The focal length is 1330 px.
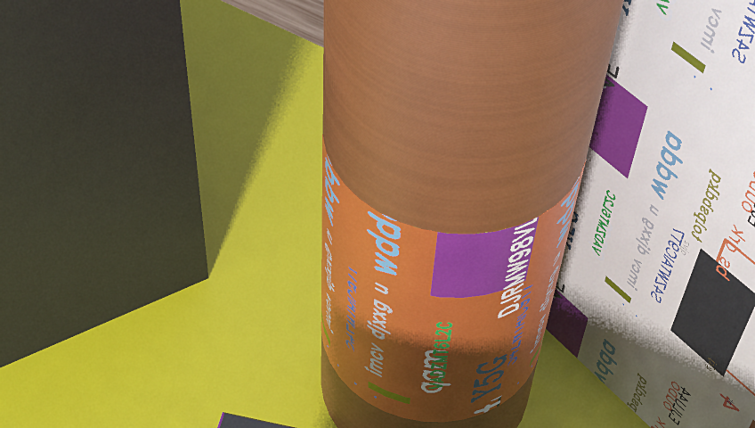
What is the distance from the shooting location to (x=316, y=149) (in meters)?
0.641

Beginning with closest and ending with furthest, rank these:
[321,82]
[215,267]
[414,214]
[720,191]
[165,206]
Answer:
[414,214] < [720,191] < [165,206] < [215,267] < [321,82]

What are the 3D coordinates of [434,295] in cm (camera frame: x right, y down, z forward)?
(1.9, 2.7, 43.9)

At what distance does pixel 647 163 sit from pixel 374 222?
0.347ft

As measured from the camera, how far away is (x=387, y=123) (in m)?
0.385

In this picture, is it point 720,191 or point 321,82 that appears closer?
point 720,191

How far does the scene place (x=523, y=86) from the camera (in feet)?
1.197

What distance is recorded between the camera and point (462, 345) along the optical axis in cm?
46.3

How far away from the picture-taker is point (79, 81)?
46.5 cm

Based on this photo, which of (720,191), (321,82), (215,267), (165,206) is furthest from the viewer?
(321,82)

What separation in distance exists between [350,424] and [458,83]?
209mm

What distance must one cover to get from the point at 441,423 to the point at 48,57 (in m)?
0.197

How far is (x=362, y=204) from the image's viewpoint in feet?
1.382

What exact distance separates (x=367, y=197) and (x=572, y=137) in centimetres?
6.7

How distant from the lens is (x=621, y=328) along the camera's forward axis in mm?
530

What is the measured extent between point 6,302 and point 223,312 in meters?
0.095

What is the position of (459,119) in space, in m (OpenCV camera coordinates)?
(0.023, -0.026, 0.373)

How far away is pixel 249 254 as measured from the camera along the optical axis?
1.966 feet

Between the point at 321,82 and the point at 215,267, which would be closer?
the point at 215,267

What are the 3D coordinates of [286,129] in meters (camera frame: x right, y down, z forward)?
(-0.045, -0.041, 0.648)

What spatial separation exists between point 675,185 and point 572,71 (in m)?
0.104

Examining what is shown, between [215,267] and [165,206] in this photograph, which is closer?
[165,206]

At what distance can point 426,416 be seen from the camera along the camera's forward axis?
50.0 centimetres
